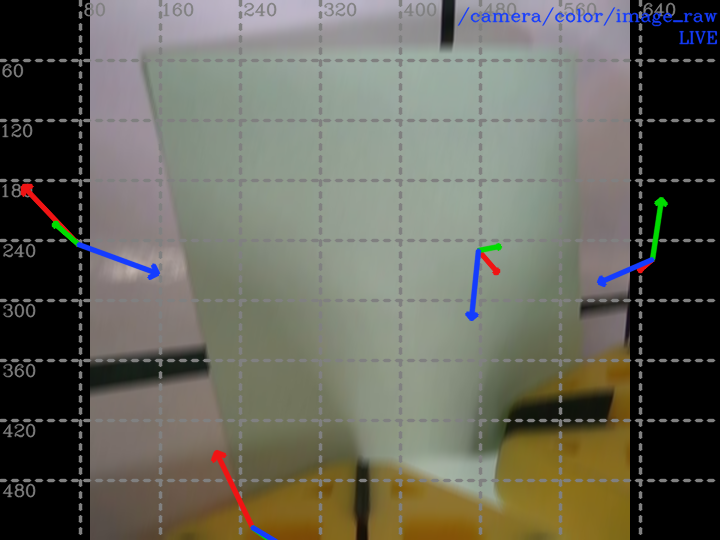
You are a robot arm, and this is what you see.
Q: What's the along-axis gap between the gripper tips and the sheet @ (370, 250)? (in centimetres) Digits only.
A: 1.7
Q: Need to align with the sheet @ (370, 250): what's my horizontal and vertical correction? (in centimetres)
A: right by 0.1; up by 4.0
